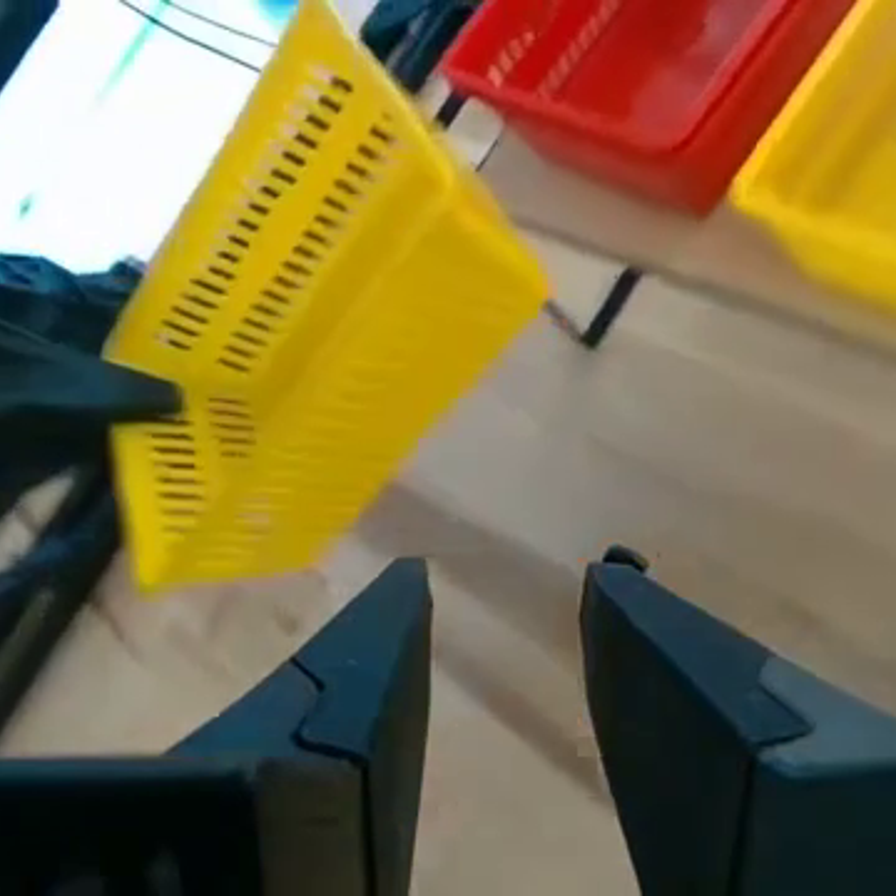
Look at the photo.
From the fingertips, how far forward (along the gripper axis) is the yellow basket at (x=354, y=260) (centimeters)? Still 20.9 cm.
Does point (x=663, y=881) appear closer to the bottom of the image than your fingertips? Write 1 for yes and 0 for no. 1.
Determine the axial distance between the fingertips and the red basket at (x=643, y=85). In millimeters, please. Approximately 275 mm.
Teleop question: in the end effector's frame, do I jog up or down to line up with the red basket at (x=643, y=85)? You'd move up.
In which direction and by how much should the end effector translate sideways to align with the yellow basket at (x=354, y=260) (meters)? I'd say 0.039 m to the left.
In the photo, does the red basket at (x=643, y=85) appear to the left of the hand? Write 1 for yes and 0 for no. 0
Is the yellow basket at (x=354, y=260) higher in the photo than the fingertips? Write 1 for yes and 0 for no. 1.
